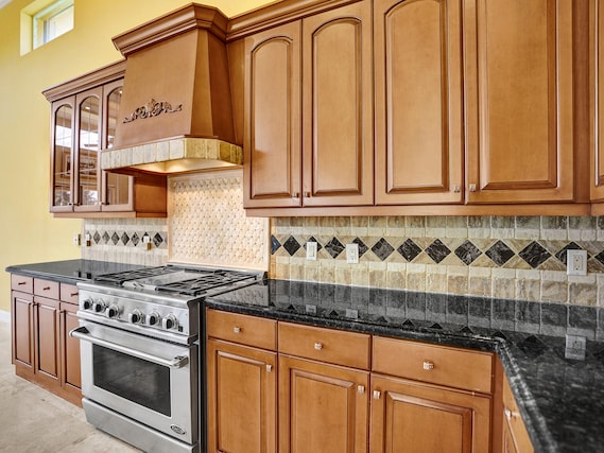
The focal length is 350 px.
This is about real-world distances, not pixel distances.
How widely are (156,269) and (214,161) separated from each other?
105 centimetres

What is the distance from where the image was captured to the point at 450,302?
1.76 m

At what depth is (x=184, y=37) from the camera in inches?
82.1

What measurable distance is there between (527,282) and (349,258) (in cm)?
92

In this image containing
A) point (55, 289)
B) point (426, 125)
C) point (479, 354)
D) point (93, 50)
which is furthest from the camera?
point (93, 50)

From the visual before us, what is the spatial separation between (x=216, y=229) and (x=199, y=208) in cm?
24

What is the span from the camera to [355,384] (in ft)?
4.84

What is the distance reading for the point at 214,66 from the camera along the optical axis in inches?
82.4

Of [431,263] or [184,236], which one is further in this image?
[184,236]

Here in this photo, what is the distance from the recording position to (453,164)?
63.2 inches

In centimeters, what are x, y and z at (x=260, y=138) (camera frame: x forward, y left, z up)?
(206, 25, 53)

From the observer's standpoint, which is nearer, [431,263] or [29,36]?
[431,263]

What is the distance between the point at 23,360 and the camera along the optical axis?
112 inches

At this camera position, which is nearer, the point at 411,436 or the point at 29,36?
the point at 411,436

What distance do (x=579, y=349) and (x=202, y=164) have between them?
2164 mm

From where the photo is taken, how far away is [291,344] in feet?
5.24

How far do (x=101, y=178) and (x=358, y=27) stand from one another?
7.36ft

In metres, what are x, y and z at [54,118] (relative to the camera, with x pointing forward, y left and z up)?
(3.11, 2.29, 1.00)

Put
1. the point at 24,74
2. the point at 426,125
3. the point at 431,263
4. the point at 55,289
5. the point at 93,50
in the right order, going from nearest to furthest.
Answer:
the point at 426,125, the point at 431,263, the point at 55,289, the point at 93,50, the point at 24,74

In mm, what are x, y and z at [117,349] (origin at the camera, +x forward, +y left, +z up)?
(2038, 1112, -740)

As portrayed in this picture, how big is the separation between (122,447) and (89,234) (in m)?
2.07

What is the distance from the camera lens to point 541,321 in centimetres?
149

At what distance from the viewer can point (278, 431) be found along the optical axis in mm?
1639
